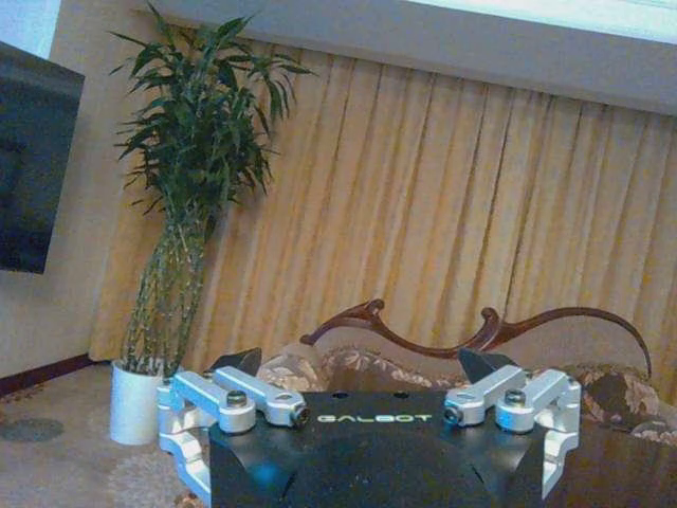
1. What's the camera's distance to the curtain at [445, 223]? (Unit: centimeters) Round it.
262 centimeters
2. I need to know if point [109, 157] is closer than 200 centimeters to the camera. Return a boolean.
False
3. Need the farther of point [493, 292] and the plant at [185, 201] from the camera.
Point [493, 292]
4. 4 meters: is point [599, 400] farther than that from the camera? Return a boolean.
False
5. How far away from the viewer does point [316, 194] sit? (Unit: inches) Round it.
106 inches
